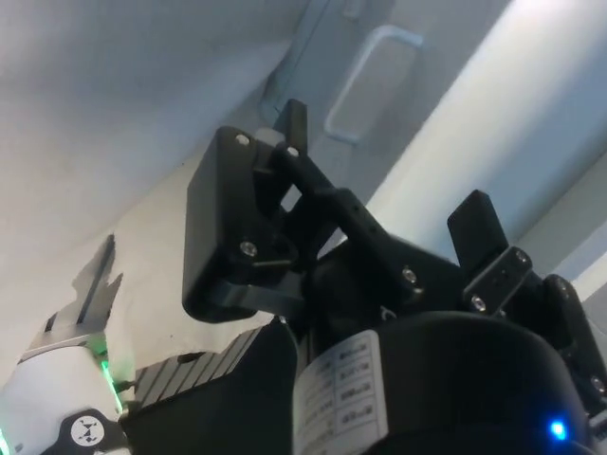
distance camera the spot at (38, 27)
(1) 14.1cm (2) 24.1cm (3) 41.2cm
(3)
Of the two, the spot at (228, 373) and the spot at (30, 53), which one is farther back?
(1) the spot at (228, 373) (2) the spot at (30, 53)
(1)
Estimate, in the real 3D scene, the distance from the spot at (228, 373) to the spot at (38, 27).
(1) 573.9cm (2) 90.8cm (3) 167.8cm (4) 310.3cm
(2)
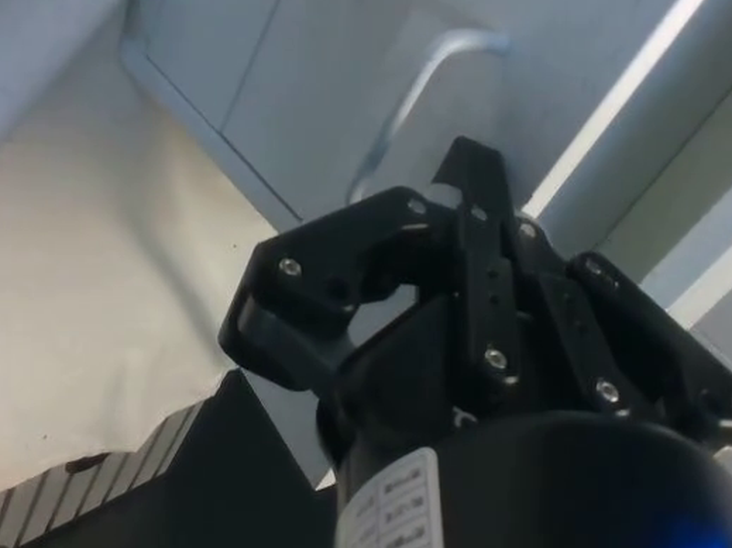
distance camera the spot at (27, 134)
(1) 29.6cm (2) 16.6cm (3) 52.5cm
(3)
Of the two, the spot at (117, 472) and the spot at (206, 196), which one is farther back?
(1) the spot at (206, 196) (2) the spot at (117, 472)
(2)
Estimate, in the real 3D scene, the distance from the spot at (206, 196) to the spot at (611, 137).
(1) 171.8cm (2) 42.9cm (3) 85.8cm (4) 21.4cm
(2)
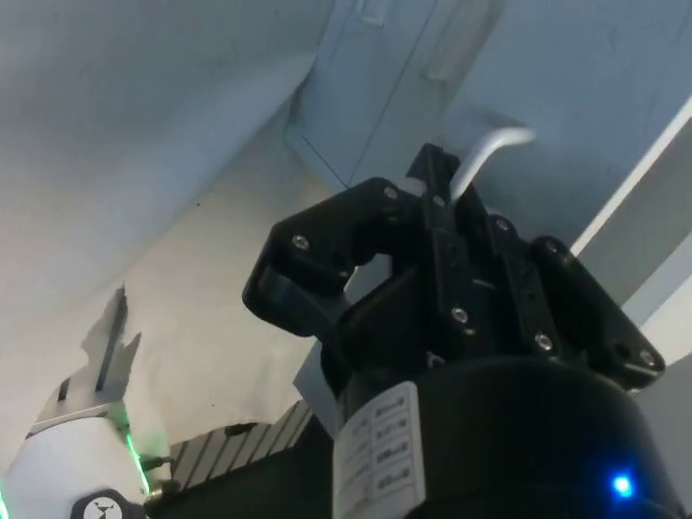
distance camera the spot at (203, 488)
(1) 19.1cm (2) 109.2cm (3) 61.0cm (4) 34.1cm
(2)
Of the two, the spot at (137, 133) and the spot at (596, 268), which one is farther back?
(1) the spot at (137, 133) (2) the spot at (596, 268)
(1)
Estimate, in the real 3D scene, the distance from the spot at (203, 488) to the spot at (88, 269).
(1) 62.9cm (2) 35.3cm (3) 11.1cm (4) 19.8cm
(1)
